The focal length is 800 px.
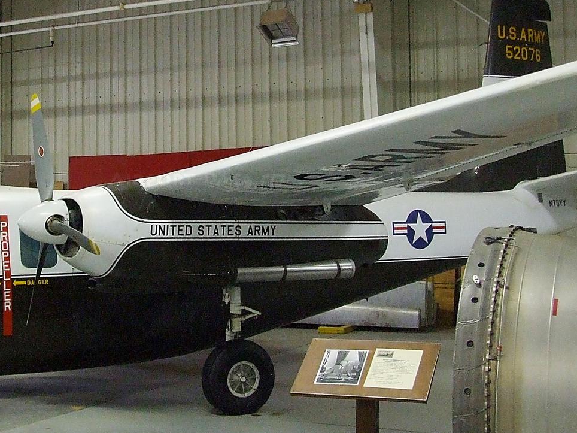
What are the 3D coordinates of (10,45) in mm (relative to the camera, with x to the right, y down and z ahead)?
(-6651, -4082, 18477)

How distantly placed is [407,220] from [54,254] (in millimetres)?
3722

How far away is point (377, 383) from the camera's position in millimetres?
4102

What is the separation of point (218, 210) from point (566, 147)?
9.14 m

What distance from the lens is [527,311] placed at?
3.54 m

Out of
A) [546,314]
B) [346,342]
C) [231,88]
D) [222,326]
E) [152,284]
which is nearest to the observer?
[546,314]

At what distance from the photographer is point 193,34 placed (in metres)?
16.4

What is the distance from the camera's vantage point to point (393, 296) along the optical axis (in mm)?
13855

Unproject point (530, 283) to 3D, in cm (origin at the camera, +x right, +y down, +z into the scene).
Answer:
(104, 29, 362)

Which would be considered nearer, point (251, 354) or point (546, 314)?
point (546, 314)

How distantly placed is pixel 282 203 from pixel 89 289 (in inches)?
80.6

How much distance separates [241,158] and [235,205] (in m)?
1.35

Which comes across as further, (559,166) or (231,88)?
(231,88)

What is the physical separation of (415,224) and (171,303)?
2.76m

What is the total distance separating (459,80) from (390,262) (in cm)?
718

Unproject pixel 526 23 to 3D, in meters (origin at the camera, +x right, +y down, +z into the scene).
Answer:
(2.70, -2.21, 9.40)

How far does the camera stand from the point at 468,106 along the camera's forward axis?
192 inches

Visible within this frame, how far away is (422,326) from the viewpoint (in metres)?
13.6

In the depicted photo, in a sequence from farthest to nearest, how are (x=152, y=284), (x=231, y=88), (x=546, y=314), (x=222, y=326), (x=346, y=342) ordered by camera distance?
(x=231, y=88) → (x=222, y=326) → (x=152, y=284) → (x=346, y=342) → (x=546, y=314)

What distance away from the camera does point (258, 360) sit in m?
7.61

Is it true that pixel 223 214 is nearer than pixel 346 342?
No

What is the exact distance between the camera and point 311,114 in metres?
15.5

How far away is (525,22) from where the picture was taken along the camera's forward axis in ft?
30.8
